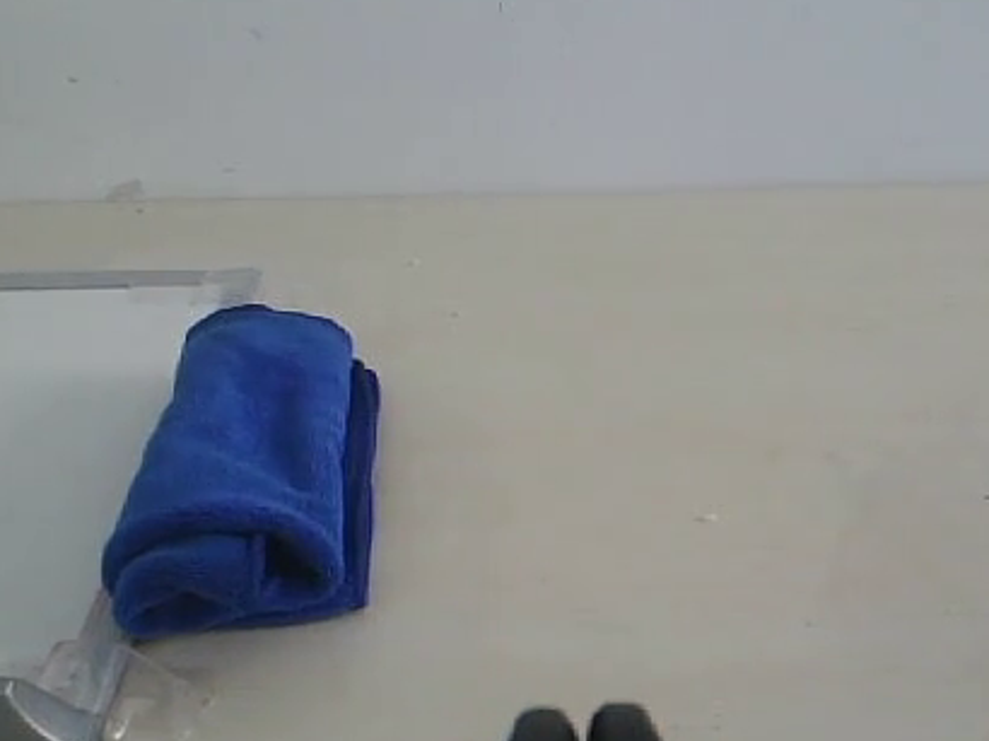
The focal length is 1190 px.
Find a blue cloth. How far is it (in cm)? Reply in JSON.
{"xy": [247, 512], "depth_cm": 35.7}
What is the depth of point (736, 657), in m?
0.37
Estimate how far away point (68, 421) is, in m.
0.47
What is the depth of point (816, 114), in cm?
63.1
